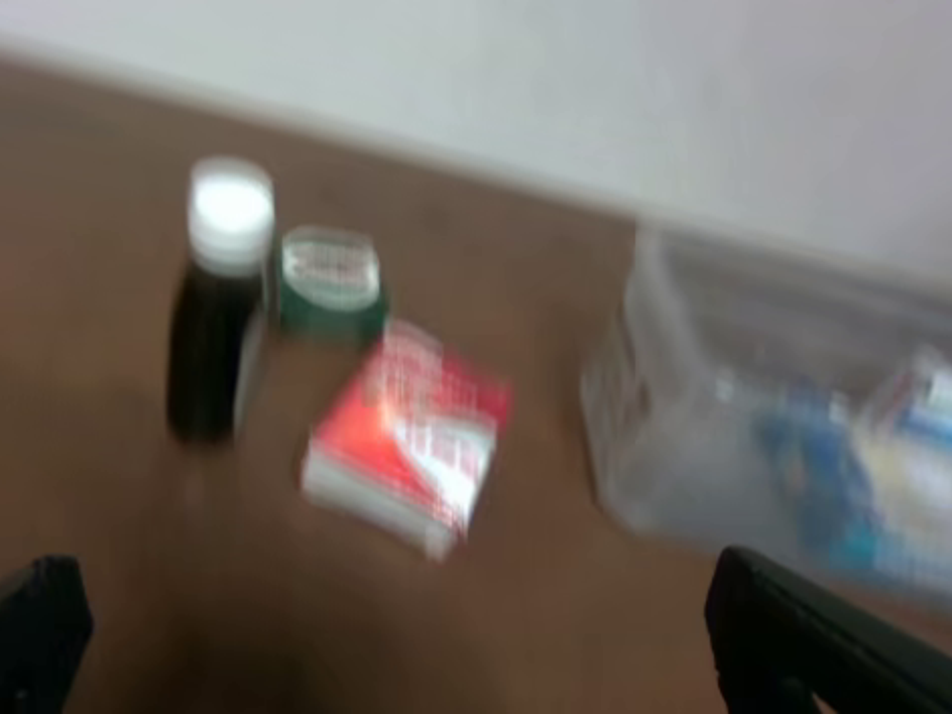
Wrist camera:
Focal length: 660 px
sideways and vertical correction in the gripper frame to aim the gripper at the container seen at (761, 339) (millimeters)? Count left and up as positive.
-191, -67
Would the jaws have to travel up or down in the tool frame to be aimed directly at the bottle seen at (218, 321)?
down
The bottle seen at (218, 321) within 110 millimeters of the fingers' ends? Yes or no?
no
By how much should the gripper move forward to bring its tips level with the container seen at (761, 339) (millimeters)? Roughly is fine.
228
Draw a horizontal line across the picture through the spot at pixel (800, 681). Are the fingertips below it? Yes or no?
no
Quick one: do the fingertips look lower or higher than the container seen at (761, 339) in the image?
lower
